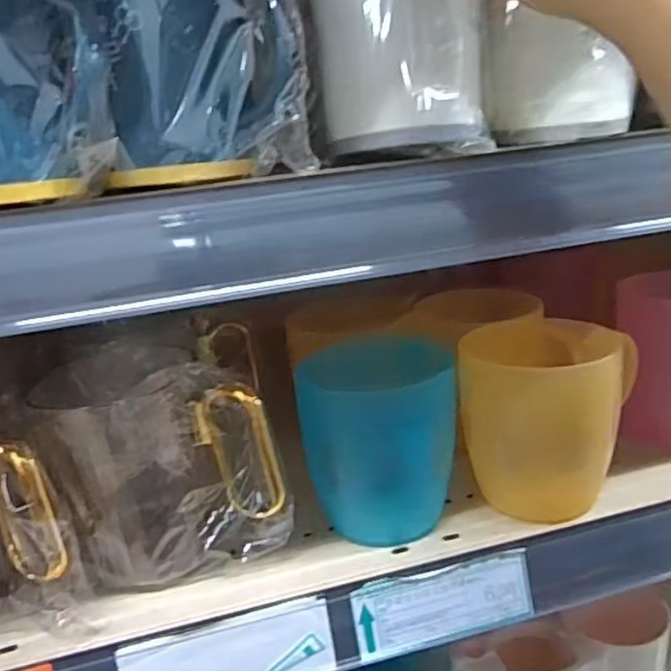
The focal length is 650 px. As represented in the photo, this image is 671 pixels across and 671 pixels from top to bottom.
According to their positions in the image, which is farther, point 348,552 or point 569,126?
point 348,552

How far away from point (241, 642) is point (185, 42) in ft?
0.90

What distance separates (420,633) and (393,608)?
2.1cm

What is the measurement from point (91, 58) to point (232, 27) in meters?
0.06

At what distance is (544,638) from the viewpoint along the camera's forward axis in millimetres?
464

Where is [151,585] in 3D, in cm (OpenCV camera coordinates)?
(-9.5, 13.0, 33.2)

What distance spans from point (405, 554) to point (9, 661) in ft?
0.66

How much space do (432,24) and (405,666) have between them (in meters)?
0.40

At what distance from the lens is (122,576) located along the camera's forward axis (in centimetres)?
33.3

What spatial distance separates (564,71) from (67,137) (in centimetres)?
22.3

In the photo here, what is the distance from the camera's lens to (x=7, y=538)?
1.009ft

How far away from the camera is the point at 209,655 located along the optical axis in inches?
12.22

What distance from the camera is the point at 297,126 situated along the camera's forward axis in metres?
0.29

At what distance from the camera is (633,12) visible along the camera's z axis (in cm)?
19.4

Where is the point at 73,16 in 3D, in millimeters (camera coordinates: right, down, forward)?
(-96, -117, 246)

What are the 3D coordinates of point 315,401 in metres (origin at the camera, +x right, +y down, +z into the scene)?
(-0.011, 0.035, 0.341)

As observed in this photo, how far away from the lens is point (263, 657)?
1.031ft

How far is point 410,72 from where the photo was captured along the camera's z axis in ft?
0.95

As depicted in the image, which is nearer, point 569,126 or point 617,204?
point 617,204

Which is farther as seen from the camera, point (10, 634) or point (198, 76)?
point (10, 634)

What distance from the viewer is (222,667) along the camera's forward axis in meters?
0.31
